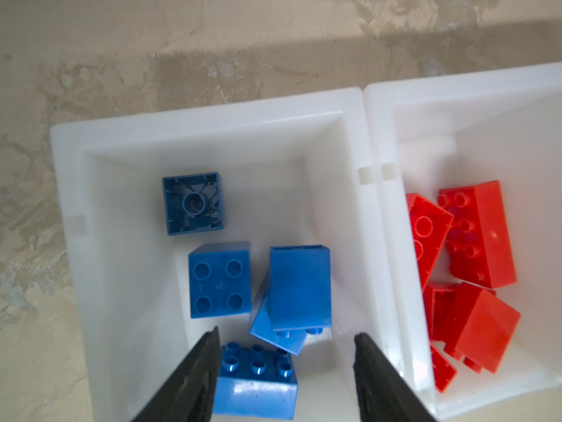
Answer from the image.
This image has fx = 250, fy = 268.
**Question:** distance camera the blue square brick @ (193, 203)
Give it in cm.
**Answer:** about 15.0 centimetres

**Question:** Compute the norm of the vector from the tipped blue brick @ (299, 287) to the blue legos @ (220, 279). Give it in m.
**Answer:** about 0.041 metres

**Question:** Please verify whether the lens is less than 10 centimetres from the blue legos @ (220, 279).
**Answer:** no

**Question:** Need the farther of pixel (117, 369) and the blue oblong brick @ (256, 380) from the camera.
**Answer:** the blue oblong brick @ (256, 380)

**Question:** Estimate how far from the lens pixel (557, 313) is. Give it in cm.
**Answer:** about 14.1 centimetres

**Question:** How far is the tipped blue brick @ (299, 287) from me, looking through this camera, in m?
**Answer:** about 0.128 metres

